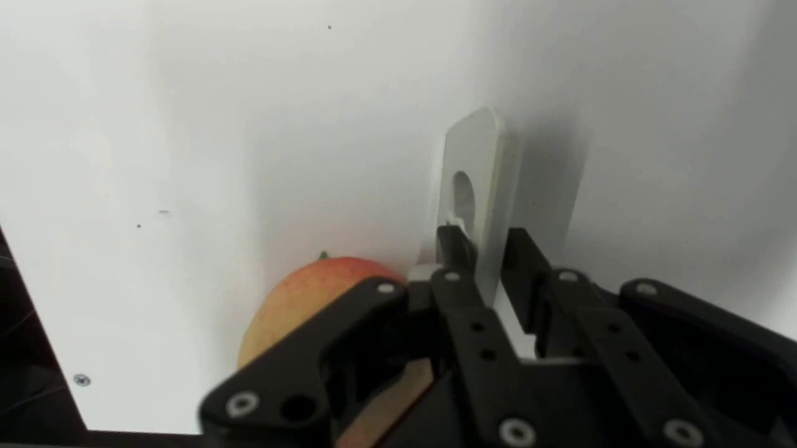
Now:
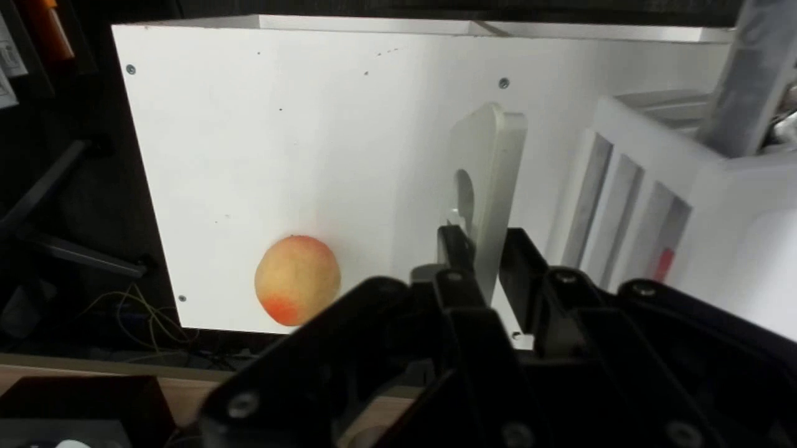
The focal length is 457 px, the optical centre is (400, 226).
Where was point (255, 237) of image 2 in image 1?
[234, 262]
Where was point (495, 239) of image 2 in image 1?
on the gripper
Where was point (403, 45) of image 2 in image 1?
out of view
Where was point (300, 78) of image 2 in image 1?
out of view
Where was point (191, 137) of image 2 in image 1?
[61, 18]
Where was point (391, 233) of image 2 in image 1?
hidden
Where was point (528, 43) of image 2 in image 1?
out of view
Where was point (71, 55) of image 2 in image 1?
out of view
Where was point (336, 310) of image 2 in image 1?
on the gripper
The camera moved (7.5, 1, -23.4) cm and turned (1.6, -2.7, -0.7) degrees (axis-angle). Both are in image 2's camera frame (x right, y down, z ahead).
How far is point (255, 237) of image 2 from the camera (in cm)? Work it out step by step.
Match in image 1: (234, 262)
Lens distortion: small
With the camera's turn undone = (234, 262) rotated by (-1.6, 2.7, 0.7) degrees = (257, 272)
Disparity in y = 272 - 237 = 35 px
Pixels from centre = 272 - 226 = 46 px
Depth = (focal length × move down - pixels from centre × move ahead) / disparity = (457 × 1 - 46 × (-23.4)) / 35 = (457 - (-1076.4)) / 35 = 1533.4 / 35 = 43.8 cm
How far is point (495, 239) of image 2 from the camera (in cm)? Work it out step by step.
Match in image 1: it moves with the camera, so can't triangulate
Depth by eye ≈ 15.5 cm
